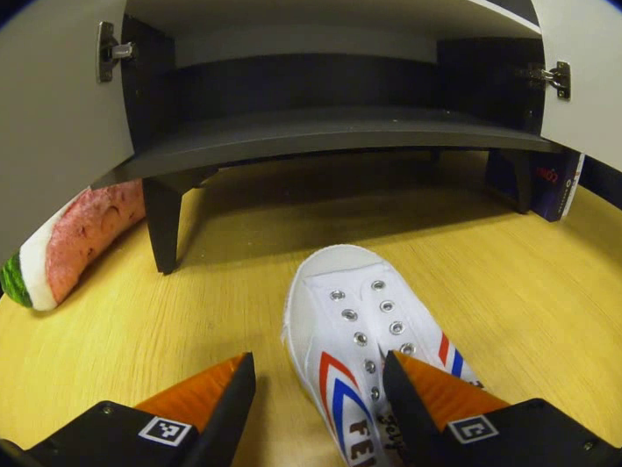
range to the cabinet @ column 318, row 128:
21.6 cm
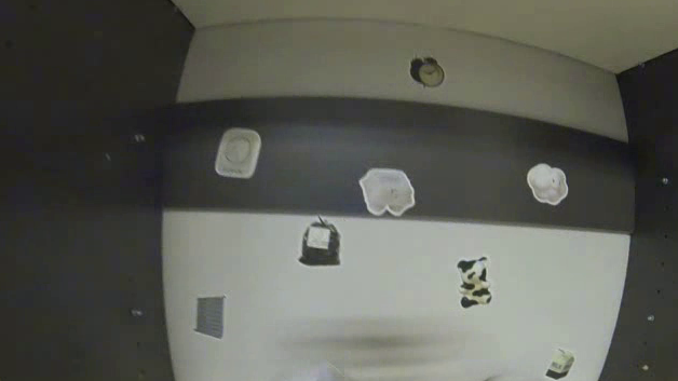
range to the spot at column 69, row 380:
12.9 cm
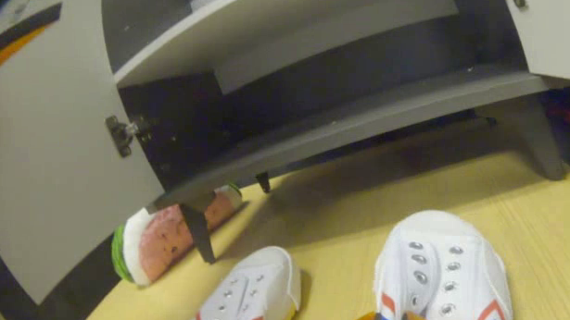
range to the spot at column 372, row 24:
49.3 cm
